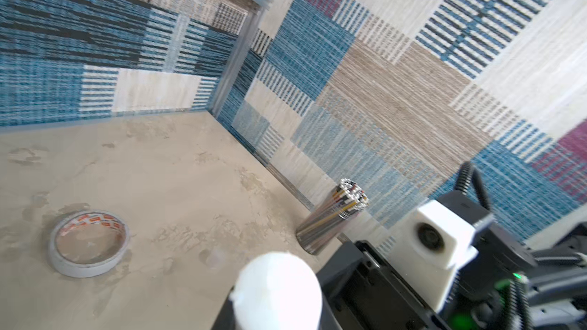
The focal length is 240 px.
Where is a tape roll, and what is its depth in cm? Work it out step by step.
Position in the image: (81, 223)
Endpoints: (88, 210), (88, 276)
Size in the image = 276 - 210 = 66 px
True size ≈ 9.4 cm
Distance from the camera = focal length * true size / size in the image = 240 * 9.4 / 66 = 34.2 cm
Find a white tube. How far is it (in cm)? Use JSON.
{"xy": [276, 295], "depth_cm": 6.0}
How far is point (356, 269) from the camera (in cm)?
21.1
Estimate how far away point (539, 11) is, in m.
0.468
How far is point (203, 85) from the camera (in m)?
0.785
